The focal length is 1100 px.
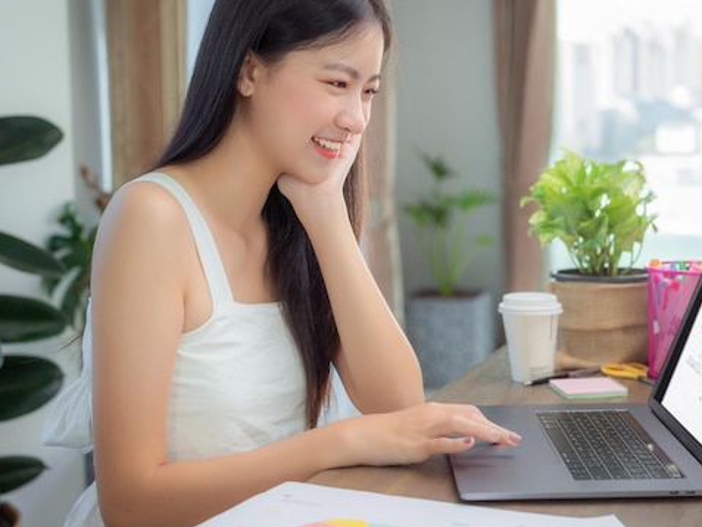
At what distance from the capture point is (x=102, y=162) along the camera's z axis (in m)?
4.05

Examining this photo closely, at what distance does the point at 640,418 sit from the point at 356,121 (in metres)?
0.56

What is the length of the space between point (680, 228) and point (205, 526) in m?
4.50

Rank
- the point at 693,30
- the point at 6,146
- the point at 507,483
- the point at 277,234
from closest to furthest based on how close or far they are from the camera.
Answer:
1. the point at 507,483
2. the point at 277,234
3. the point at 6,146
4. the point at 693,30

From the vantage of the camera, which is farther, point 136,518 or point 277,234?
point 277,234

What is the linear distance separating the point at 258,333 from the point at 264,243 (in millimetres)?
176

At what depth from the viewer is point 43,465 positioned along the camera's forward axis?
2905mm

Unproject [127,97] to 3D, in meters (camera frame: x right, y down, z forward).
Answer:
(-0.76, -0.56, 3.76)

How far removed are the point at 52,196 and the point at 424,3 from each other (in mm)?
2858

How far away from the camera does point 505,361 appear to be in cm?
198

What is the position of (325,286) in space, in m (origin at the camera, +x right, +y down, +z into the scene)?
(-0.04, 0.03, 1.65)

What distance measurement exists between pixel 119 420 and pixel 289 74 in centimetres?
50

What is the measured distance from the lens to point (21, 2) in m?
3.09

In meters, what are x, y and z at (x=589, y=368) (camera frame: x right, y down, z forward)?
(0.40, 0.18, 1.83)

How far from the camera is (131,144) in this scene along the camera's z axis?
378cm

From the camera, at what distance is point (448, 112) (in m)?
5.61

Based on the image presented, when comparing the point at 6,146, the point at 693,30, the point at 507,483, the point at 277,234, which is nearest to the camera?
the point at 507,483

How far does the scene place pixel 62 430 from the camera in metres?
1.60

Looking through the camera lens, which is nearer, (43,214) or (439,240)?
(43,214)

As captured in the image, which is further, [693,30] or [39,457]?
[693,30]

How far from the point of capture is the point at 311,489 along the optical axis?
114 cm

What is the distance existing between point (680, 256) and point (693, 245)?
81 mm

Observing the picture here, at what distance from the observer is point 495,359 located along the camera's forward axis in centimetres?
198
